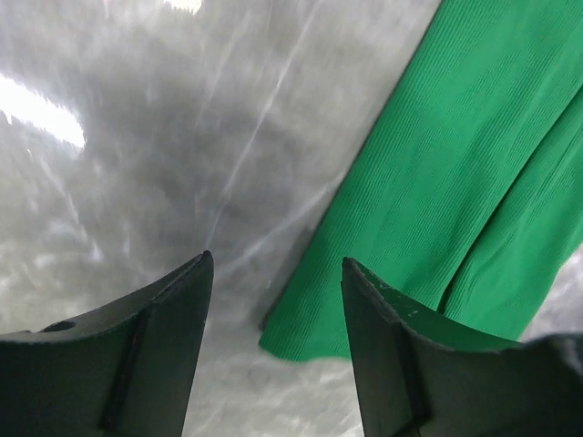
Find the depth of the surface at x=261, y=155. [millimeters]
154
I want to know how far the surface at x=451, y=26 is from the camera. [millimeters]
155
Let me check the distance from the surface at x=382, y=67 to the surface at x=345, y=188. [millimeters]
56
